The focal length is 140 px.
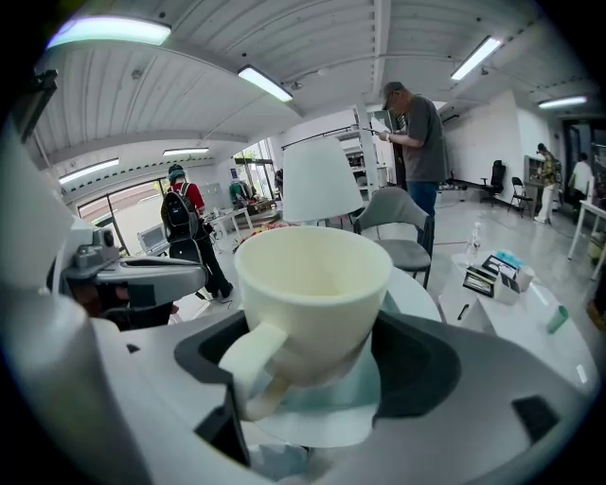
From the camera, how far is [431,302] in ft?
0.79

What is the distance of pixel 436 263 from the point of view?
1.20 meters

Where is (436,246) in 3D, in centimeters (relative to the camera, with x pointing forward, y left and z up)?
(144.3, -161.2, -6.5)

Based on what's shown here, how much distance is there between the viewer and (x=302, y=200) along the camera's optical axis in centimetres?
29.6

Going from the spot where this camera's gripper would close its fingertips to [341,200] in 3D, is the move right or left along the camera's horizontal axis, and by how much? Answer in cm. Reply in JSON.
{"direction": "right", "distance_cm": 7.6}

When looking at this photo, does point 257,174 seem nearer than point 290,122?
No

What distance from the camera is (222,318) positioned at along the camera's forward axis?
78 millimetres

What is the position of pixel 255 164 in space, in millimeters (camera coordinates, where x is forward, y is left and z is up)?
(4614, 1895, 2765)

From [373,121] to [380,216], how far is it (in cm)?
510.8

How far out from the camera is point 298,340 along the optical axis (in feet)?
0.21

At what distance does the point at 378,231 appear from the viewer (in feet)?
7.30

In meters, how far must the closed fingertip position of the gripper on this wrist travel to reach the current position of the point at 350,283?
0.05

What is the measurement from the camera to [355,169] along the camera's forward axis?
296.2 centimetres

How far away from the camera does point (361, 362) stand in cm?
18.5

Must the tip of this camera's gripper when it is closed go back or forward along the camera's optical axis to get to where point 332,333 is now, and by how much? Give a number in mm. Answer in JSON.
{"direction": "back", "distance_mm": 44}

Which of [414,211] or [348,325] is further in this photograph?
[414,211]

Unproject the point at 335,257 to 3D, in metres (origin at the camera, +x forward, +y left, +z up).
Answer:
(0.117, -0.023, -0.013)

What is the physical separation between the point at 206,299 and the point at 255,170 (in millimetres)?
4612

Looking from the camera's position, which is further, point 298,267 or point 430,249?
point 430,249

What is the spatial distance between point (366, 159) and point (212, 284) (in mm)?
3691

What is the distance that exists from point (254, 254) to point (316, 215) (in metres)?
0.21

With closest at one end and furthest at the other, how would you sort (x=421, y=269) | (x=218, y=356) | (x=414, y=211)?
1. (x=218, y=356)
2. (x=421, y=269)
3. (x=414, y=211)

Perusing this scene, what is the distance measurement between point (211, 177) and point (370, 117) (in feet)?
18.73

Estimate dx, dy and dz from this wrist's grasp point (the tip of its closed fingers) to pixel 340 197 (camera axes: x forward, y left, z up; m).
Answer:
(0.179, -0.074, 0.144)

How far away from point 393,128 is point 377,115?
703 mm

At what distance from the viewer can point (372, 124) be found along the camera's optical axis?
12.770 feet

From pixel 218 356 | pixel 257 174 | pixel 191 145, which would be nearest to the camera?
pixel 218 356
